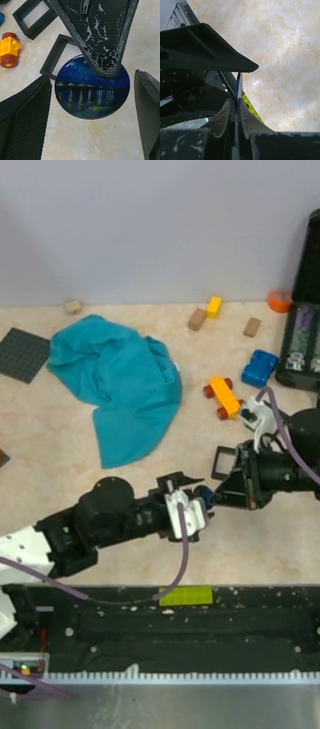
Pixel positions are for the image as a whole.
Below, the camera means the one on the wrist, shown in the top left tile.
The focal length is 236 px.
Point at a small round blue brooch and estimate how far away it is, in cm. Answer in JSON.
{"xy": [86, 99], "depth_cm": 13.6}
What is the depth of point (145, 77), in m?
0.136
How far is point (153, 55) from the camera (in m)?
0.308
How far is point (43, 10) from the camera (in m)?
0.442
